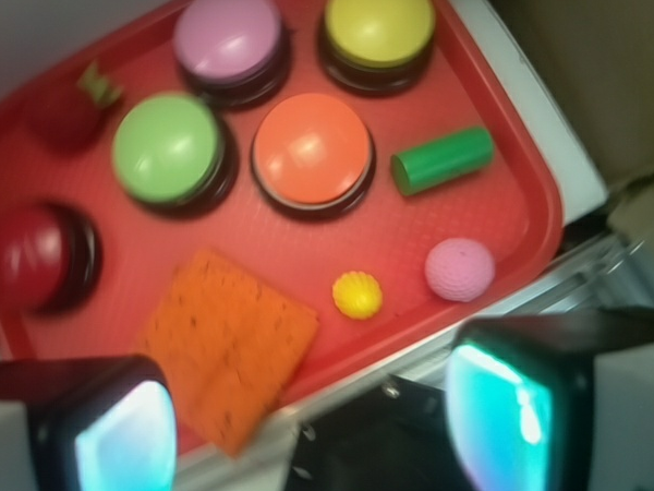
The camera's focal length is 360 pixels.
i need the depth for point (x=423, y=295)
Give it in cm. 25.1 cm
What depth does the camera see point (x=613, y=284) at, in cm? 23.2 cm
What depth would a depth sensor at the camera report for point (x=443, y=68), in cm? 27.0 cm
